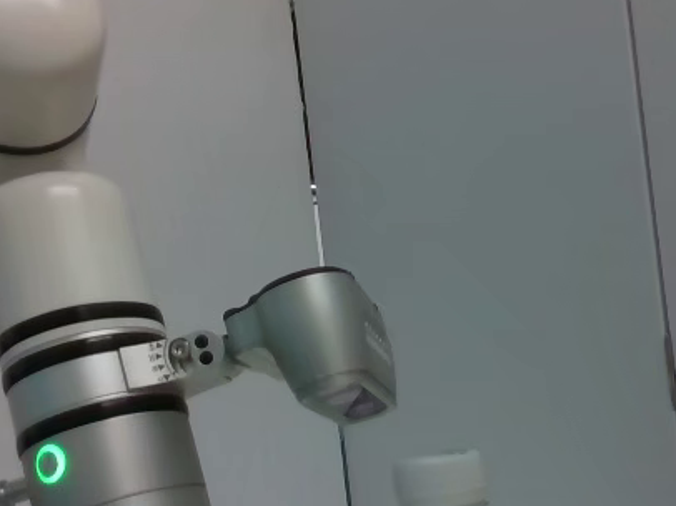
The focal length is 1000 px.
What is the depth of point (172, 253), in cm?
85.6
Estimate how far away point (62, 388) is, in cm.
33.5
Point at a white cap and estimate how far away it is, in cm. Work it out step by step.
Pixel: (437, 483)
Opposite edges: (397, 489), (482, 476)
Apparent span = sqrt((482 - 397)^2 + (489 - 476)^2) = 86 px
True span: about 3.0 cm
Distance = focal length * true span / apparent span = 1000 * 3.0 / 86 = 34.9 cm
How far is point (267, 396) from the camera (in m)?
0.896
